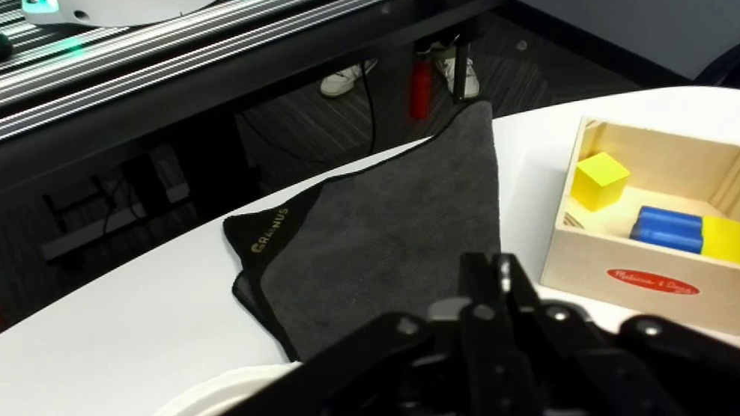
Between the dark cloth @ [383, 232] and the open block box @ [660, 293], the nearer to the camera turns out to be the open block box.
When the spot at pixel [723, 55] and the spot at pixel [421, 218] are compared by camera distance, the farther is the spot at pixel [723, 55].
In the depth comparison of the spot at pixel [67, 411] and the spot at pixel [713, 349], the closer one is the spot at pixel [713, 349].
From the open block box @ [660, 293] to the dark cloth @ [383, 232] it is 7.7 inches.
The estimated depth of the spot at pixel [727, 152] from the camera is 15.8 inches.
